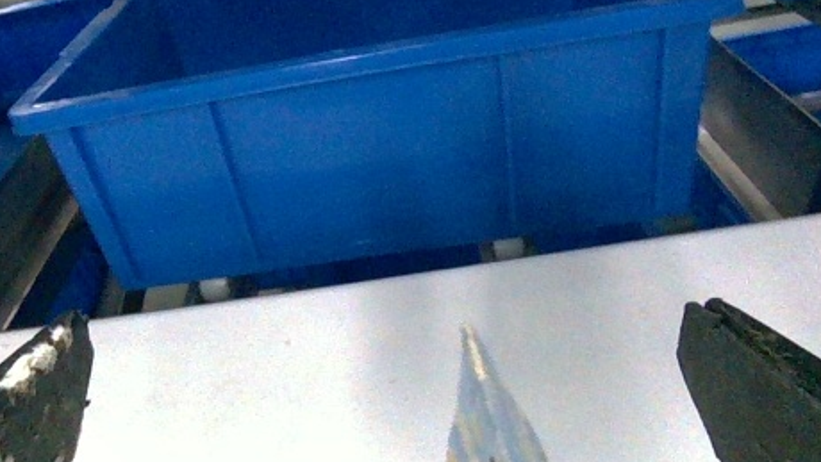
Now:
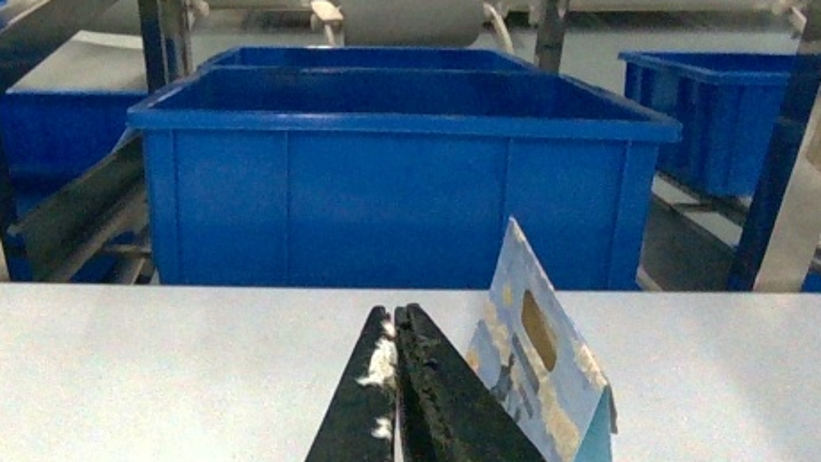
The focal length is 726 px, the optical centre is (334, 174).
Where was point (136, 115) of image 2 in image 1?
[20, 118]
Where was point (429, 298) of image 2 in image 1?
[420, 290]
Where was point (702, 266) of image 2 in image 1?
[784, 146]
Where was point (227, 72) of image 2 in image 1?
out of view
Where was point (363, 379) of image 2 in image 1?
on the gripper
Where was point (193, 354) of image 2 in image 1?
[141, 418]
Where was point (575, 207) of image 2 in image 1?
[603, 120]
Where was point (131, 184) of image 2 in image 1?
hidden
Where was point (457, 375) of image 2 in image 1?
on the gripper
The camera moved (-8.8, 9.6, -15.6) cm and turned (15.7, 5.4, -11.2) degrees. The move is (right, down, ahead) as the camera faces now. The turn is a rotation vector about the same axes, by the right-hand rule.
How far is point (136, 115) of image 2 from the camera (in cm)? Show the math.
In image 1: (20, 118)
Lens distortion: small
With the camera's turn undone = (20, 118) rotated by (-15.7, -5.4, 11.2) degrees = (-69, 249)
Shift in x = -69 - 136 = -205 px
Pixels from centre = -69 - 334 = -403 px
Depth = (focal length * move right - pixels from centre * move ahead) / shift = (726 * (-8.8) - (-403) * (-15.6)) / (-205) = (-6388.8 - 6286.8) / (-205) = -12675.6 / (-205) = 61.8 cm
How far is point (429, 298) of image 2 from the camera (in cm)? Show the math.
In image 1: (420, 290)
Lens distortion: small
With the camera's turn undone = (420, 290) rotated by (-15.7, -5.4, 11.2) degrees = (309, 516)
Shift in y = 516 - 298 = 218 px
Pixels from centre = 516 - 174 = 342 px
Depth = (focal length * move down - pixels from centre * move ahead) / shift = (726 * 9.6 - 342 * (-15.6)) / 218 = (6969.6 - (-5335.2)) / 218 = 12304.8 / 218 = 56.4 cm
